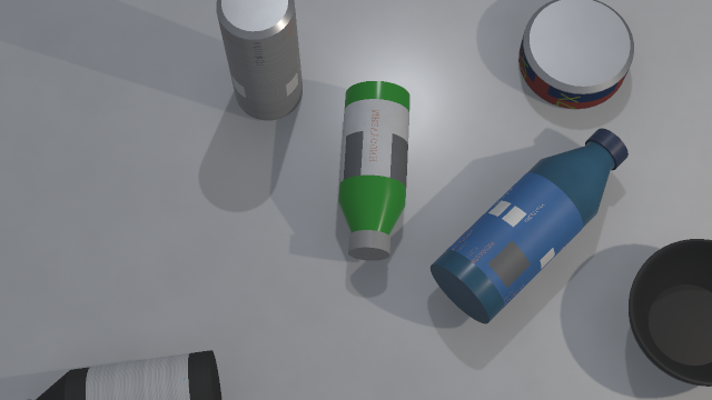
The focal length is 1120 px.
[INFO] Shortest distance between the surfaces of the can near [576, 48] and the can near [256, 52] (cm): 17.1 cm
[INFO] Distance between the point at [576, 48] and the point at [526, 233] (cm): 16.7 cm
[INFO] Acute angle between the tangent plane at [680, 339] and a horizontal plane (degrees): 0 deg
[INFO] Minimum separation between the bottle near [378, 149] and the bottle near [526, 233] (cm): 3.0 cm
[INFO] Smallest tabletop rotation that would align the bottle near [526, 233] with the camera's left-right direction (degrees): 45 deg
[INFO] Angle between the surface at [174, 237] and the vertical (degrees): 90 deg
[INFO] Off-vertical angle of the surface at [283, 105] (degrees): 0 deg
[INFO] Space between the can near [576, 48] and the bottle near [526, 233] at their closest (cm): 3.0 cm
